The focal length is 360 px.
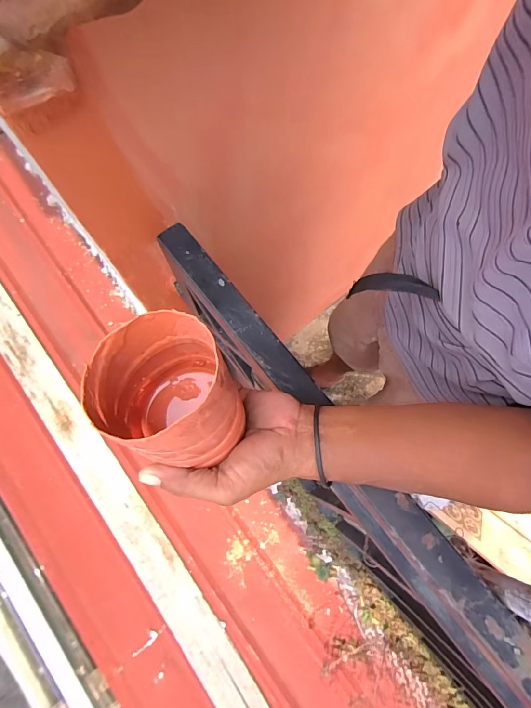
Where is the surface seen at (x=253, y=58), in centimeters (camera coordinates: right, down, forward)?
(-1.3, -33.1, 40.7)

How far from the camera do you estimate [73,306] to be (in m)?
1.95

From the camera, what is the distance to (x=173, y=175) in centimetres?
46.2

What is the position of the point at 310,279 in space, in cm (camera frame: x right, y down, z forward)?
(13.7, -22.8, 111.6)

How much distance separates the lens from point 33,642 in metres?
1.58

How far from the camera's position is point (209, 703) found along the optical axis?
1515mm

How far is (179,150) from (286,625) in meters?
1.85

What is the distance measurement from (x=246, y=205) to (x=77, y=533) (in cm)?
181.7

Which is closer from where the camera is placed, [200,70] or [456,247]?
[456,247]

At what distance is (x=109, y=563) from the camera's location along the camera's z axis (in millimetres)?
1730

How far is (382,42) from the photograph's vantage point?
51.3 cm

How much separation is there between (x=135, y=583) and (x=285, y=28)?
205.5 cm

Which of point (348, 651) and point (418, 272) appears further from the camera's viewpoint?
point (348, 651)

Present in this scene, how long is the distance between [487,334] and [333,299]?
42.11 inches

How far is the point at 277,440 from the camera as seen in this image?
0.29m

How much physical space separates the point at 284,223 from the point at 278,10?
37.3cm

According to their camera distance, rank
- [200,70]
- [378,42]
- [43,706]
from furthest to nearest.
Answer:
[43,706] > [378,42] > [200,70]

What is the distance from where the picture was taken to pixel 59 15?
19.3cm

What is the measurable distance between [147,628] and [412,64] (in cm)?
207.4

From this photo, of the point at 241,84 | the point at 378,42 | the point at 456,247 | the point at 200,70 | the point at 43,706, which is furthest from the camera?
the point at 43,706

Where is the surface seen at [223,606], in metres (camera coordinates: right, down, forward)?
(-0.183, 1.108, 1.597)

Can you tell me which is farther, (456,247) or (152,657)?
(152,657)

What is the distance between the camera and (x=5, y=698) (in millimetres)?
1407
